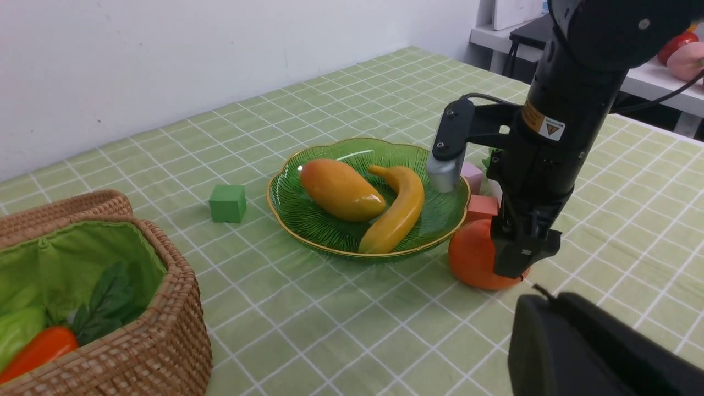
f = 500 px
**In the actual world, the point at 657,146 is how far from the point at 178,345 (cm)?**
74.8 cm

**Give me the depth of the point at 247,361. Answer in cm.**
45.3 cm

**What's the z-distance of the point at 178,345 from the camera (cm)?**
35.2 cm

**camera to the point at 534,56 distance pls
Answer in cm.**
116.6 cm

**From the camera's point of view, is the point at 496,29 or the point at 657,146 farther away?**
the point at 496,29

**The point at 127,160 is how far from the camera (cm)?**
72.4 cm

